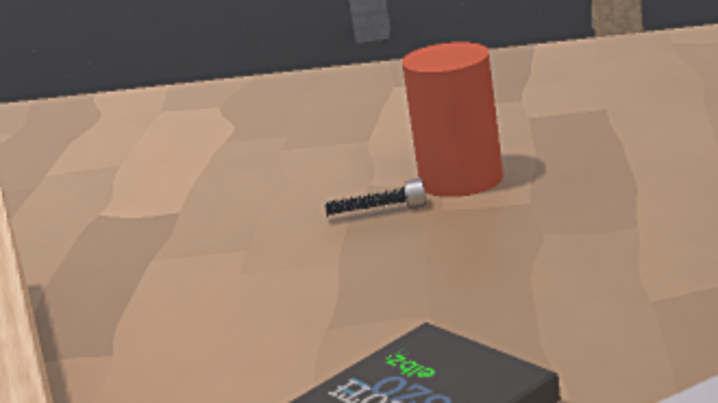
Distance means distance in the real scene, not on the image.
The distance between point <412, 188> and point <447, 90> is 3.4cm.
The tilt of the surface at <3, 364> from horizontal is 0°.
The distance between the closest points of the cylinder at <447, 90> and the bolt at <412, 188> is 0.4cm.
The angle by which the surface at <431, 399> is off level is 0°.
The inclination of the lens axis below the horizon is 23°.
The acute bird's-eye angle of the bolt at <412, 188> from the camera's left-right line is 5°.
